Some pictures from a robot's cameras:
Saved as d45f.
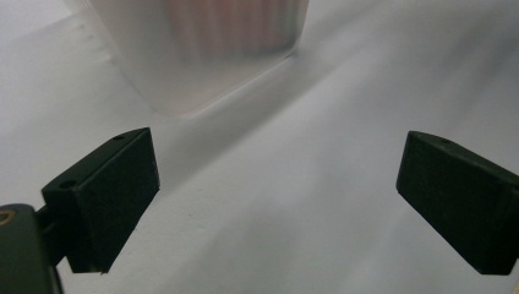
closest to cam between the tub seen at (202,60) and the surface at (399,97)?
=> the tub seen at (202,60)
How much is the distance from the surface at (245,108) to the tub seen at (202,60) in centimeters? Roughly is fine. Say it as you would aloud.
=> five centimetres
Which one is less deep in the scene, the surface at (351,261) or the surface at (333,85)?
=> the surface at (351,261)
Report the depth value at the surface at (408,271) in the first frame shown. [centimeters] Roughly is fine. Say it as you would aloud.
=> thirteen centimetres
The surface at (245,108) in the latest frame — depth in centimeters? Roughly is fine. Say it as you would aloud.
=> nineteen centimetres
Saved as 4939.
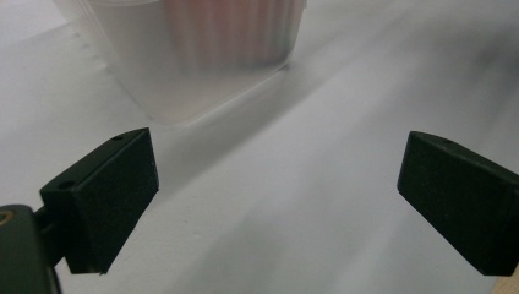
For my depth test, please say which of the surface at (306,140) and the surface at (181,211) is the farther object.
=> the surface at (306,140)
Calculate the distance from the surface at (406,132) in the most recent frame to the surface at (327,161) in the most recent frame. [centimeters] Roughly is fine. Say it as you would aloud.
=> seven centimetres
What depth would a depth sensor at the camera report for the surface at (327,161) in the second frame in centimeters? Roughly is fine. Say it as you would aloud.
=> seventeen centimetres
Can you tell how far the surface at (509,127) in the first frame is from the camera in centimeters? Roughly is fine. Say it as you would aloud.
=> seventeen centimetres
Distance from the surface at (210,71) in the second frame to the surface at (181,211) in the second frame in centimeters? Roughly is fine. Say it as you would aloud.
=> nine centimetres
